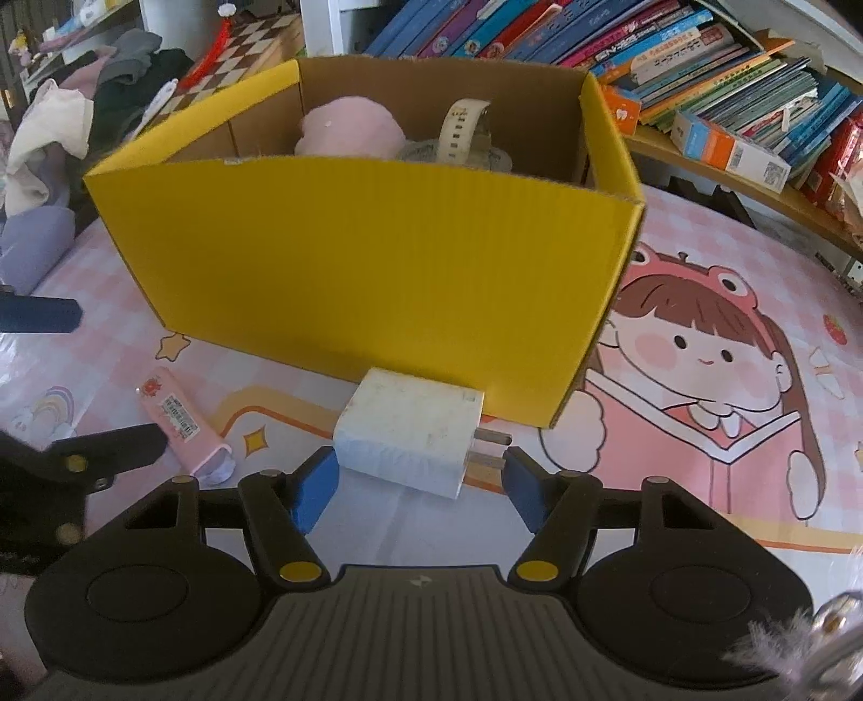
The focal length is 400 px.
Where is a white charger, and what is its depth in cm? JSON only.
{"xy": [408, 432], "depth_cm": 14.1}
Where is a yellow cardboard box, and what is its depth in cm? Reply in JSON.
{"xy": [378, 270], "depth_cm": 13.2}
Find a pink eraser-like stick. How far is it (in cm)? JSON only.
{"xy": [181, 426], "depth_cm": 16.4}
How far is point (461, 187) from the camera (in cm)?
9.9
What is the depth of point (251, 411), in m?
0.19
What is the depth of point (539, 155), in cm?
26.9
